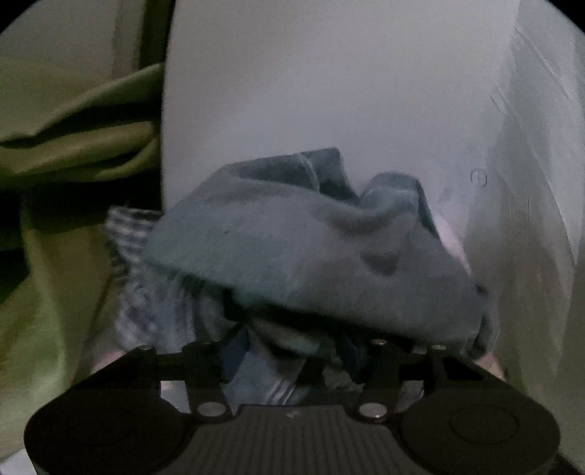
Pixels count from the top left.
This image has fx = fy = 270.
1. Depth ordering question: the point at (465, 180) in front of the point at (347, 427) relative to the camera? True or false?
False.
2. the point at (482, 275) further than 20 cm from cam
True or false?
True.
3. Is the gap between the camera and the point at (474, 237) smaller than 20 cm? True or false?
False.
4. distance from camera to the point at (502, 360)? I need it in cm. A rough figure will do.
27 cm.
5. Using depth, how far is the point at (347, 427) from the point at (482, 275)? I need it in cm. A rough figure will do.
35 cm.
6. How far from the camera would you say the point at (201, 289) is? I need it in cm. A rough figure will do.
14 cm.
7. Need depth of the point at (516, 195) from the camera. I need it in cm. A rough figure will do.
22 cm.
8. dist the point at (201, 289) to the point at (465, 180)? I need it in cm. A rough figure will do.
32 cm.
